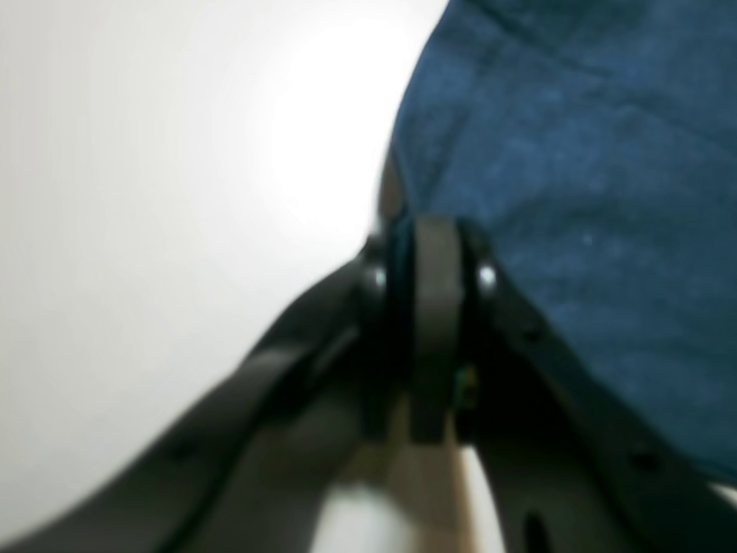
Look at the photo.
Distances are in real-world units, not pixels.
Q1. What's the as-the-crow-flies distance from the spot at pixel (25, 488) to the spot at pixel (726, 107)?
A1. 20.1 cm

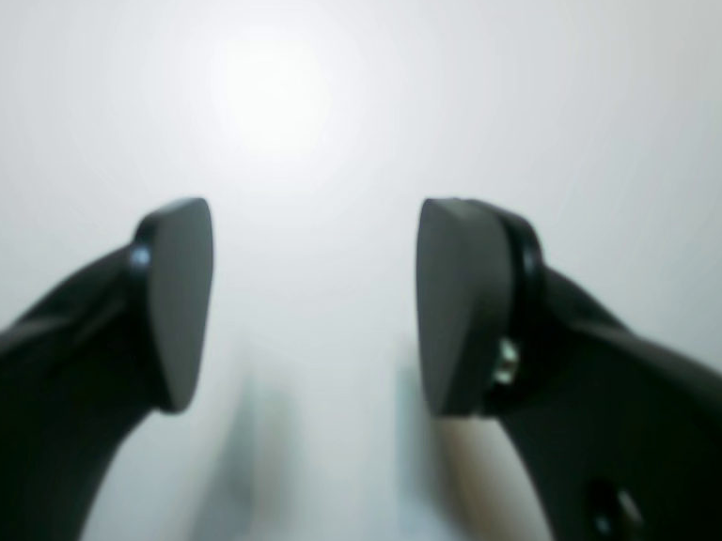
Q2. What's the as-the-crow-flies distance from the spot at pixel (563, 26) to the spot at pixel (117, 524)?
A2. 24.1 cm

